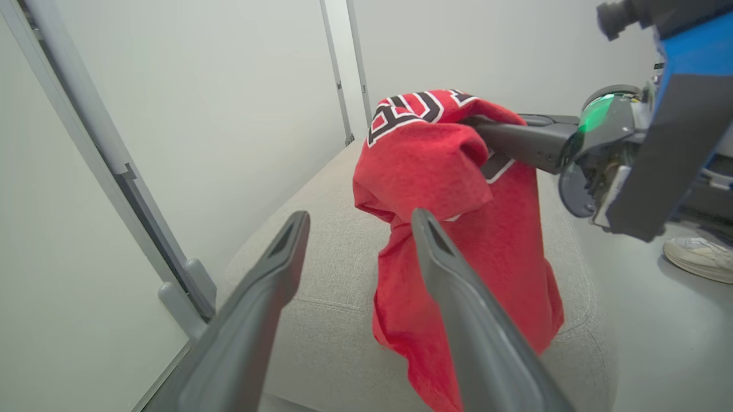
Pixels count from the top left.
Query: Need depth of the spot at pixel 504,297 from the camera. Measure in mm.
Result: 185
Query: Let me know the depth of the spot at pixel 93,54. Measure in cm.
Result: 47.6
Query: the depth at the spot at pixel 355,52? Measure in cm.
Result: 132.2
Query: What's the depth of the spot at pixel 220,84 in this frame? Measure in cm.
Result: 73.8
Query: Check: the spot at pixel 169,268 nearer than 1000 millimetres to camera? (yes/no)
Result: yes
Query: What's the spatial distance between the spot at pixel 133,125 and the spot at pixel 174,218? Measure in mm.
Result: 216
